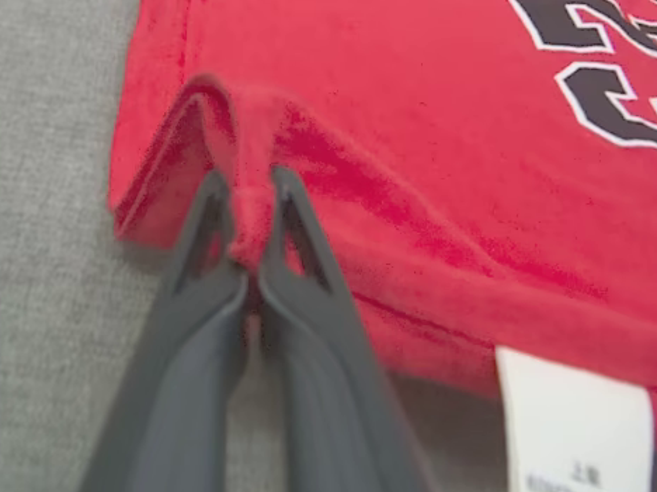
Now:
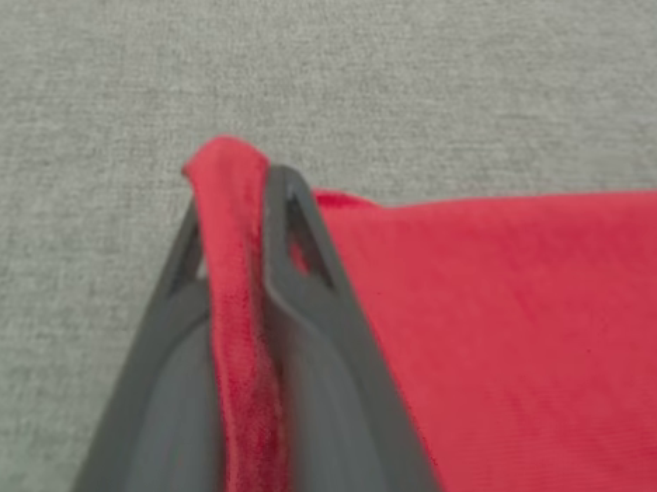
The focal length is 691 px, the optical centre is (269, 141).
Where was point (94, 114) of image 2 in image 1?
out of view
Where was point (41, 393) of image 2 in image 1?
out of view
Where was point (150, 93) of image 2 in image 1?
out of view
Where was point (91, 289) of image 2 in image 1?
out of view
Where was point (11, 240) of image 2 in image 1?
out of view
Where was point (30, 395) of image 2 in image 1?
out of view
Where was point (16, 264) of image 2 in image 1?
out of view
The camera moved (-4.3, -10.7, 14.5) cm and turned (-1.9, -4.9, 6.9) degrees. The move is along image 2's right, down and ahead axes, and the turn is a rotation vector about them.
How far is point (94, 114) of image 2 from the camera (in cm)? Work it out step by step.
Match in image 1: out of view, so can't triangulate
Depth: about 15.2 cm
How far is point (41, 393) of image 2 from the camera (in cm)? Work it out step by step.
Match in image 1: out of view, so can't triangulate
Depth: about 10.3 cm
